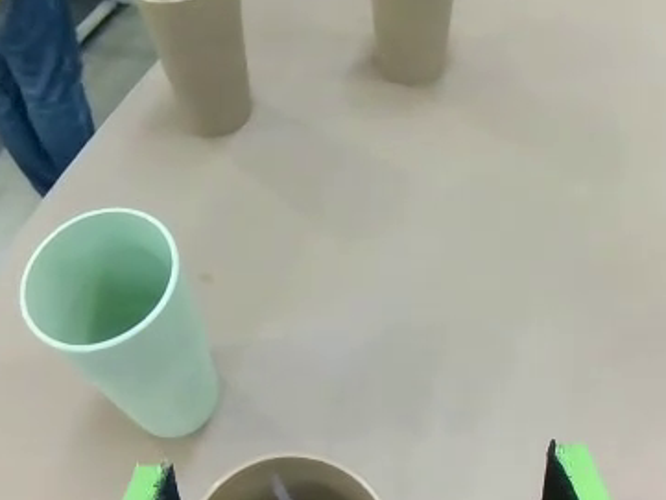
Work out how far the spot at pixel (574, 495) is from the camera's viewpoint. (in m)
Its depth is about 0.113 m.
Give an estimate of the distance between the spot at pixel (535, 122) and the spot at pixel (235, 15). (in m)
My estimate is 0.289 m.
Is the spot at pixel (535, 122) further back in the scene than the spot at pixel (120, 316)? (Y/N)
Y.
